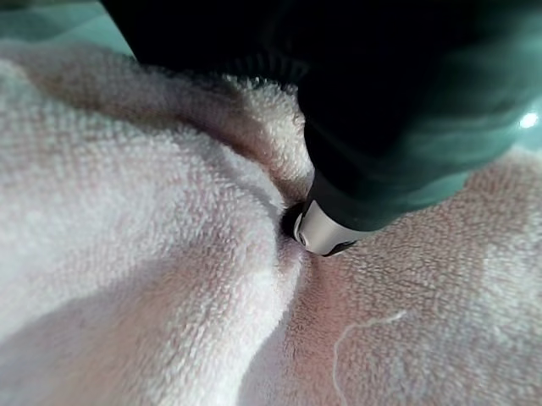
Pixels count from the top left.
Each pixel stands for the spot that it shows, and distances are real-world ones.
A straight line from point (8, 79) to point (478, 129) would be 0.170 m long.
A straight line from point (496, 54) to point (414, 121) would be 0.014 m long.
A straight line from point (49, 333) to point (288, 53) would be 0.153 m long.
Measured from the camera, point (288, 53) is 0.061 m away.
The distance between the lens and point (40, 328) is 0.121 m.
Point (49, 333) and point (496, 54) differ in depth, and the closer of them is point (496, 54).
